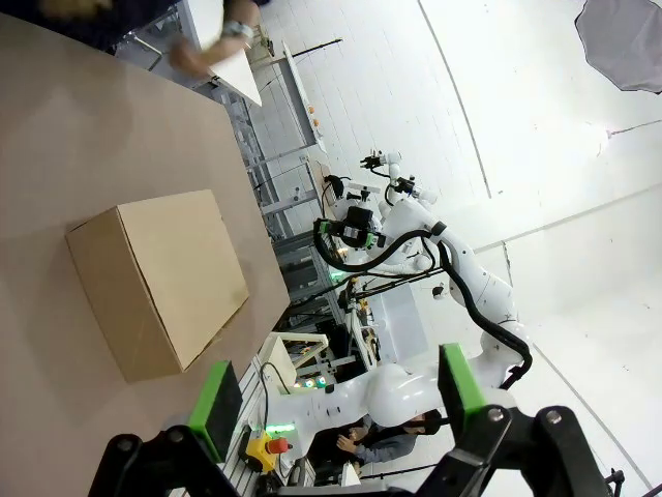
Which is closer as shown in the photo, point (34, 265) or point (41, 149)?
point (34, 265)

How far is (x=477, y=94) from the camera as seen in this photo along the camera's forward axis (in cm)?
364.1

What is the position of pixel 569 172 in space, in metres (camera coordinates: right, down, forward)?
(2.699, -0.932, 3.619)

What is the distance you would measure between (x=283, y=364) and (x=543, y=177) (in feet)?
12.127

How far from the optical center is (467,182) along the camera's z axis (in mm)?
3897

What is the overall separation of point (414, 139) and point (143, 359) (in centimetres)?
394.2

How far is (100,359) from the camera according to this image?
0.334 meters

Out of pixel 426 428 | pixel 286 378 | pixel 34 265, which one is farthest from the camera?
pixel 426 428

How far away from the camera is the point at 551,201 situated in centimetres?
374.2

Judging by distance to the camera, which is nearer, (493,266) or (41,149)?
(41,149)

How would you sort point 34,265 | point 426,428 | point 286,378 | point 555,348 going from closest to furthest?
point 34,265 → point 286,378 → point 426,428 → point 555,348

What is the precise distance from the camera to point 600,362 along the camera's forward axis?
116.15 inches

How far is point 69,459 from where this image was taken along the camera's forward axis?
0.794ft

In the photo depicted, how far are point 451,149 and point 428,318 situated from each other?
71.77 inches

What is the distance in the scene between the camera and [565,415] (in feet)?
0.314

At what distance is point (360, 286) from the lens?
10.158ft

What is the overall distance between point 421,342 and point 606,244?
3.052m

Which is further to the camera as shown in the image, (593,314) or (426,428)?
(593,314)

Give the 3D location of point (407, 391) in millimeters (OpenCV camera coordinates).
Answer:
(183, 337, 867)

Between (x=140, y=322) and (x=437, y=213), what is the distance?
3.936m

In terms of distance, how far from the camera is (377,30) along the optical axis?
366.9 cm

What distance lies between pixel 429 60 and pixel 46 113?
4110mm

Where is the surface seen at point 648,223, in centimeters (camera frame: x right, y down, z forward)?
(398.7, -39.4, 353.1)
